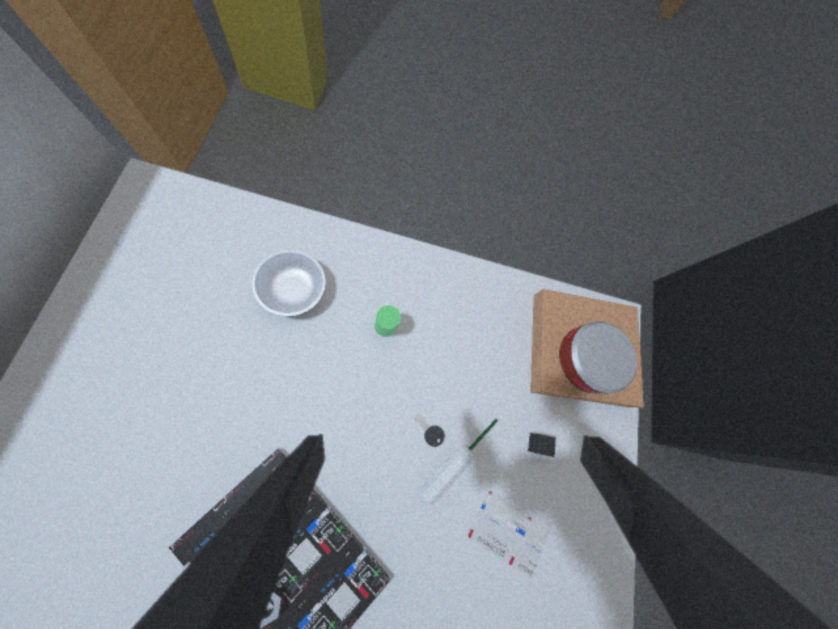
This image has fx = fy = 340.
In the gripper's forward direction, the gap from the tips to the can seen at (597, 358) measures 25.0 cm.
From the hand camera's perspective, the card is offset from the gripper centerline by 25.8 cm down.
Along where the gripper points, the separation between its tips and the screwdriver is 19.5 cm.
The distance between the lens and the block seen at (542, 444) is 39.4 cm.
Only counting the approach direction, the card is forward of the fingertip plane by 18.5 cm.
The approach depth from the fingertips to the spot at pixel (257, 292) is about 25.6 cm.
Measured left/right from the fingertips, the cylinder seen at (386, 320) sits 5.4 cm left.
Compared with the fingertips, the book sits off to the side by 11.9 cm left.
